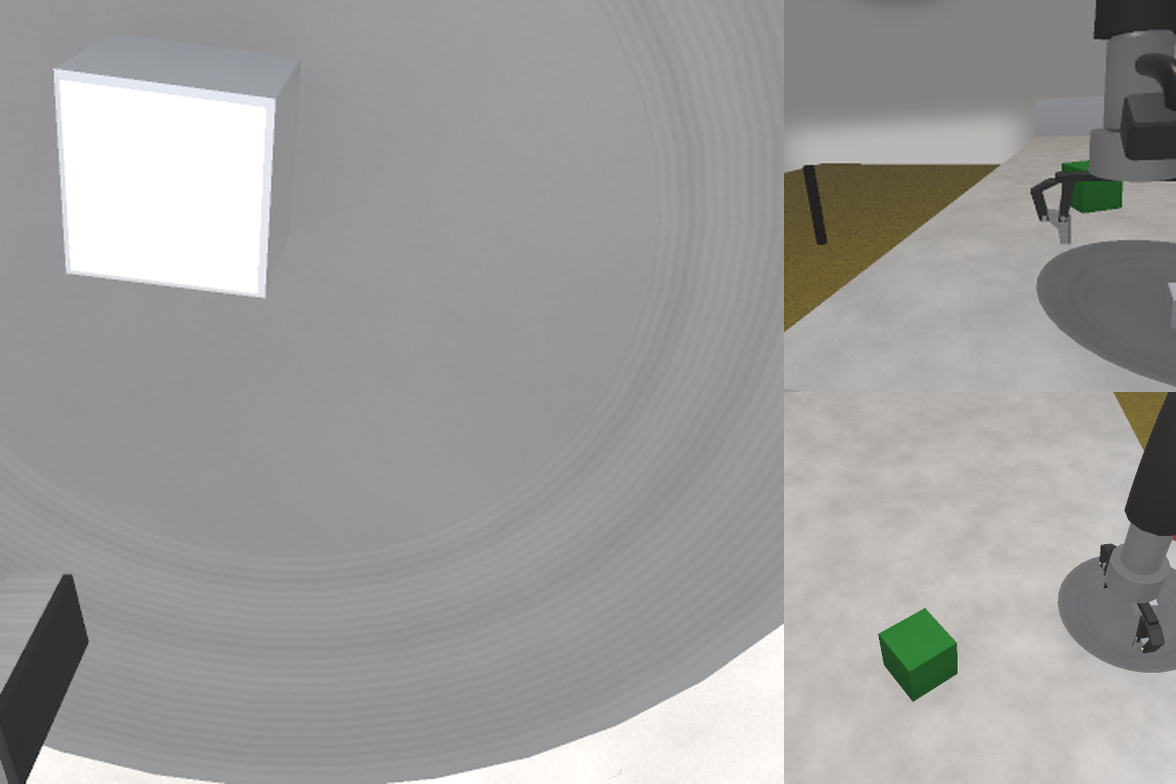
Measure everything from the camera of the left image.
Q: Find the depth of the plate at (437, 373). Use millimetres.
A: ~147 millimetres
